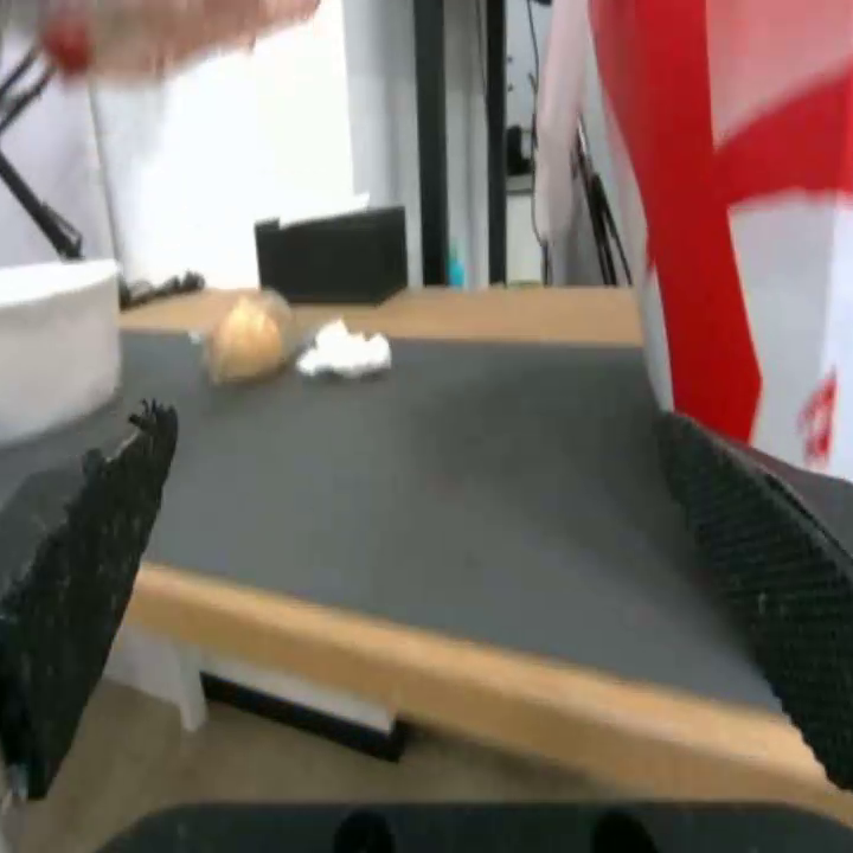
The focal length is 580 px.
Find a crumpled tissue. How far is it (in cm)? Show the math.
Pixel: (344, 353)
Endpoints: (343, 377), (344, 324)
Size in pixels = √((344 − 343)² + (377 − 324)²) = 53 px
True size ≈ 5.4 cm
Distance = focal length × true size / size in pixels = 580 × 5.4 / 53 = 59.1 cm
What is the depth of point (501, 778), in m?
1.19
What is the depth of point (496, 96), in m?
1.40
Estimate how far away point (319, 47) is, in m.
0.89
